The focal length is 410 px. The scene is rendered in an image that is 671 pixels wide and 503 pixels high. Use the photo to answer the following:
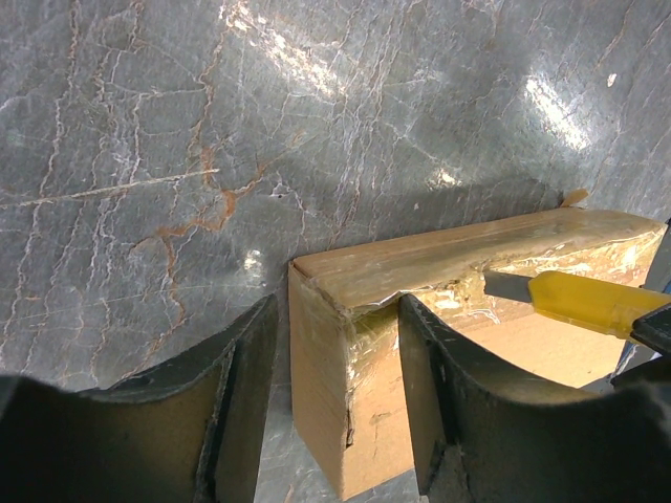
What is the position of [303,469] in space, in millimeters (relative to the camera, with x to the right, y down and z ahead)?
(-21, 121, 228)

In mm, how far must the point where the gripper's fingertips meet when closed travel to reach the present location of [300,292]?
20

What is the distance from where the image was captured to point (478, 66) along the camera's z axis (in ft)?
0.590

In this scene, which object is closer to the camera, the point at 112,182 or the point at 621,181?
the point at 112,182

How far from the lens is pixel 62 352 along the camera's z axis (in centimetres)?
14.6

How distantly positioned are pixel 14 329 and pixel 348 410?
117 millimetres

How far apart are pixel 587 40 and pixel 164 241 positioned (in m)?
0.220

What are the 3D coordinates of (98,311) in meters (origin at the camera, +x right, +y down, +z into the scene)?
(-0.087, 0.021, 0.146)

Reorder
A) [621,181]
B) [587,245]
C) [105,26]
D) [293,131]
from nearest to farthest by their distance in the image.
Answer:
[105,26]
[293,131]
[587,245]
[621,181]

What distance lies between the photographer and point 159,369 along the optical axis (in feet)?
0.275

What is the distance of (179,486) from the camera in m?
0.066

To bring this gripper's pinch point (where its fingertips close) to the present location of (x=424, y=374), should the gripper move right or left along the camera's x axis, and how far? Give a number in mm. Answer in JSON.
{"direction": "right", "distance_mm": 22}

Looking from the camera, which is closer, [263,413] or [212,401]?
[212,401]

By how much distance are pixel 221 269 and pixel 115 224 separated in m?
0.041

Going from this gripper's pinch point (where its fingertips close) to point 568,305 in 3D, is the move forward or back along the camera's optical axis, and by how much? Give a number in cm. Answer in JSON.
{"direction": "back", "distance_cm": 2.0}

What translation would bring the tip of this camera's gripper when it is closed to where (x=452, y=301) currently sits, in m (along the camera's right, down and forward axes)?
(0.043, 0.000, 0.006)

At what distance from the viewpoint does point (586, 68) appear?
0.211 meters

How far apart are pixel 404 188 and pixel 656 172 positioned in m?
0.209

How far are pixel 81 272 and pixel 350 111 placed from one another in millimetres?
114

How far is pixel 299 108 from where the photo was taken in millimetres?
151

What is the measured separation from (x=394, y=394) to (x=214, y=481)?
98 mm

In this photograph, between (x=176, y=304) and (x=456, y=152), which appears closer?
(x=176, y=304)

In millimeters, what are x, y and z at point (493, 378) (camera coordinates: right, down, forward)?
(28, 23, 76)

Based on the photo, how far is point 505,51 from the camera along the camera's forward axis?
0.603ft

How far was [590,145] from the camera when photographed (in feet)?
0.771

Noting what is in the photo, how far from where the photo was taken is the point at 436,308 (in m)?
0.153

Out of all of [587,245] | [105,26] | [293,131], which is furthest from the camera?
[587,245]
